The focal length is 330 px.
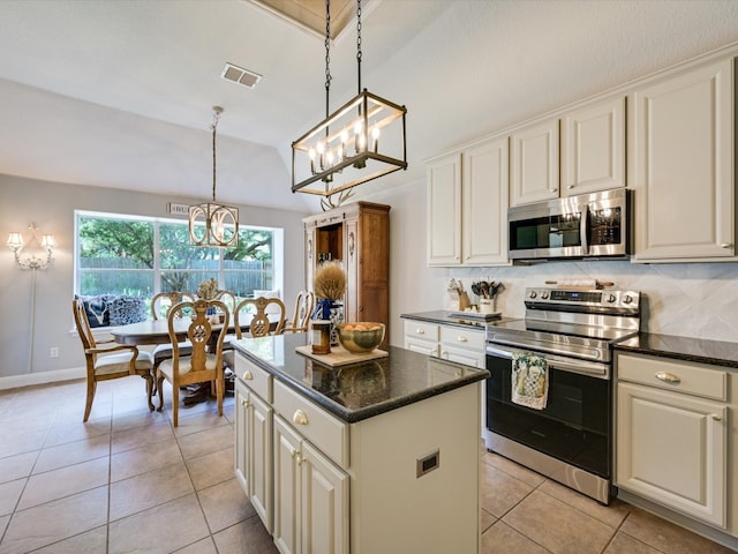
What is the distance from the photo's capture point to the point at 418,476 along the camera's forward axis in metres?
1.22

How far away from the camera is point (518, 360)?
234 cm

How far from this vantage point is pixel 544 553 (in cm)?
167

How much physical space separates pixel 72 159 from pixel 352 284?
3.80m

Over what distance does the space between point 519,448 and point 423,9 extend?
320cm

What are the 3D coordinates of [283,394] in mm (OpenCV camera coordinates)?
(-382, 520, 1472)

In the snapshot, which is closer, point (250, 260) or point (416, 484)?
point (416, 484)

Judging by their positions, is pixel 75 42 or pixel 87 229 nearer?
pixel 75 42

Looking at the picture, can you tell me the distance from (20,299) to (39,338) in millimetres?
535

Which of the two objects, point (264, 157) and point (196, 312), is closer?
point (196, 312)

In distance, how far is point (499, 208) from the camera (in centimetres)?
290

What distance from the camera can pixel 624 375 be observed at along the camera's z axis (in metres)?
1.93

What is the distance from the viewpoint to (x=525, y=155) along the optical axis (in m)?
2.68

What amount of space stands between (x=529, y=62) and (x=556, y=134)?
21.5 inches

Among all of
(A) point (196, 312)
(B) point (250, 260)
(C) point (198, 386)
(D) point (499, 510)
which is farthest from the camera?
(B) point (250, 260)

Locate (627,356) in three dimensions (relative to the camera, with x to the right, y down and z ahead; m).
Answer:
(1.50, 0.46, 1.92)

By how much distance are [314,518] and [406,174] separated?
3.71 m

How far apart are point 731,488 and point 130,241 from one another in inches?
258

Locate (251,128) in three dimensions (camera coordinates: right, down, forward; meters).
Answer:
(-1.51, -1.92, 4.29)

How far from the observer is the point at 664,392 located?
5.87ft

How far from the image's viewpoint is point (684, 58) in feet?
6.60

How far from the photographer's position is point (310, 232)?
5.31 metres

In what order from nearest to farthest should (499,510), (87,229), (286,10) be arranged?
(499,510), (286,10), (87,229)
